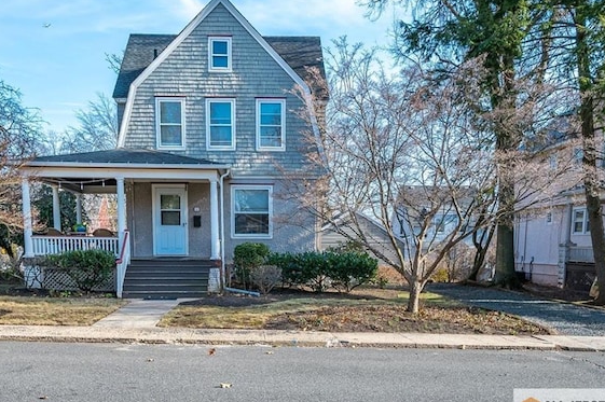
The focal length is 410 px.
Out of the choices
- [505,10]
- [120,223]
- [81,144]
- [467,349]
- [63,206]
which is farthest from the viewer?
[81,144]

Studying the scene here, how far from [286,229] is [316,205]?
5655 millimetres

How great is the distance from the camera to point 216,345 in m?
6.90

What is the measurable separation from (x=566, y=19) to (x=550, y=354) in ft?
31.1

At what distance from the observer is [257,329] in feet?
25.7

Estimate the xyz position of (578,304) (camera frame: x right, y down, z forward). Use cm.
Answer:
(777, 291, 1140)

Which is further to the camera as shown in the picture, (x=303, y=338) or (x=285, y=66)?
(x=285, y=66)

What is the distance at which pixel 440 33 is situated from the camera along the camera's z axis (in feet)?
41.0

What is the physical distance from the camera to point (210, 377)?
517 centimetres

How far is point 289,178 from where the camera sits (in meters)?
12.2

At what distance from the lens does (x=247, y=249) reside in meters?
13.0

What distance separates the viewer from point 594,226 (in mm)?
12029

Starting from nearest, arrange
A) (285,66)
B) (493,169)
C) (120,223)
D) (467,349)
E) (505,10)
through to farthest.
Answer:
(467,349) < (493,169) < (505,10) < (120,223) < (285,66)

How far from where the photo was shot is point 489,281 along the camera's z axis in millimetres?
18131

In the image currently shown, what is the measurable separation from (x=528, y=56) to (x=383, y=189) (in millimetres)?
6886

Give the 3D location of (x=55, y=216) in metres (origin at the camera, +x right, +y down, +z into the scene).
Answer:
(-8.51, 0.52, 14.17)

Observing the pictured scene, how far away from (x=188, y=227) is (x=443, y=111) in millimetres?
9717

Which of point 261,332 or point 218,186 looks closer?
point 261,332

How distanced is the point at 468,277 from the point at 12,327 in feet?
56.3

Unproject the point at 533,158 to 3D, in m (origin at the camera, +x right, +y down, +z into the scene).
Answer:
(5.03, -0.92, 8.89)

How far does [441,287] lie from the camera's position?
16672mm

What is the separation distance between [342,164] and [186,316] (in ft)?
15.5

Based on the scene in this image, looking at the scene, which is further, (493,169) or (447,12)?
(447,12)
